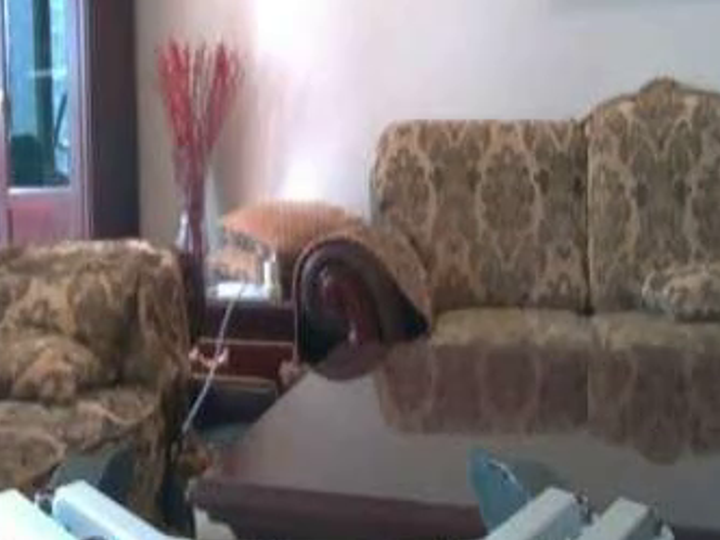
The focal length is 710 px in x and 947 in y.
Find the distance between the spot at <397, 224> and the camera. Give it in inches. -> 103.0 in.
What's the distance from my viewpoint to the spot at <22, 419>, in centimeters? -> 124.8 cm.
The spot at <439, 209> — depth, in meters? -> 2.590 m.
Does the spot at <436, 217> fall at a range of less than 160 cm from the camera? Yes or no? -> No.
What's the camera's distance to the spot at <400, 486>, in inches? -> 34.2 in.
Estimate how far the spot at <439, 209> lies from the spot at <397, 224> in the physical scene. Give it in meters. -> 0.153 m.
